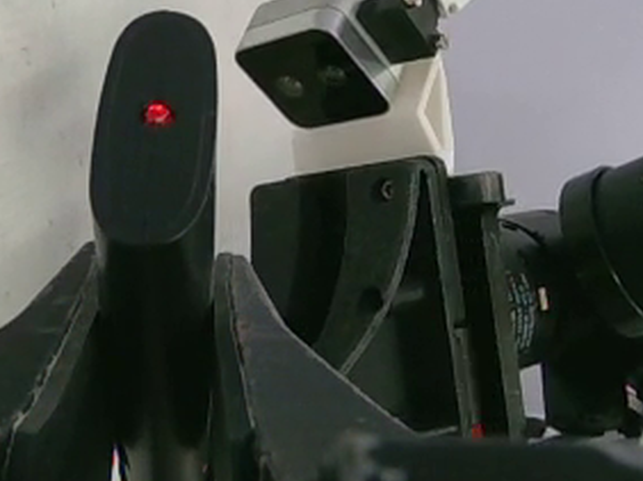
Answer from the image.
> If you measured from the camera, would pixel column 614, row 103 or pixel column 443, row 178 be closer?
pixel column 443, row 178
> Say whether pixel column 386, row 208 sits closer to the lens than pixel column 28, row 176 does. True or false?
True.
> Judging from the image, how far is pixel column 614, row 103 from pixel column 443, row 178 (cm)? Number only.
53.3
